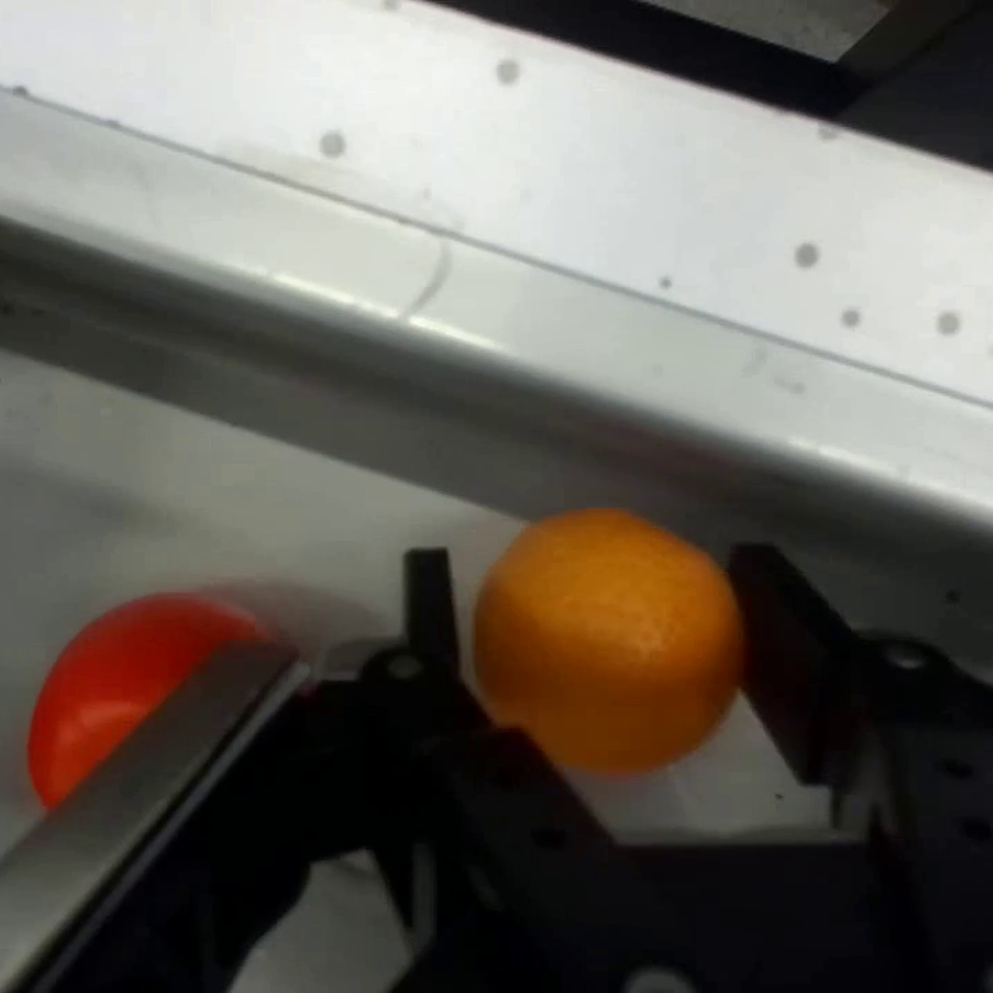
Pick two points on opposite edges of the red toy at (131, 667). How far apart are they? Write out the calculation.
Real span: about 3.8 cm
Endpoints: (27, 749), (218, 600)
Span in the image = sqrt((218 - 27)^2 + (749 - 600)^2) = 242 px
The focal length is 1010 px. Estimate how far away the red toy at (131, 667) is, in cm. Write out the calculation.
Distance = focal length * real span / span in the image = 1010 * 3.8 / 242 = 15.9 cm
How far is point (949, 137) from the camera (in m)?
0.592
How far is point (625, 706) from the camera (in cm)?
14.9
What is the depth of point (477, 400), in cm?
15.5
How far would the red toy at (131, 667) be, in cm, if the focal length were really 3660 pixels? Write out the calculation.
Distance = focal length * real span / span in the image = 3660 * 3.8 / 242 = 57.5 cm
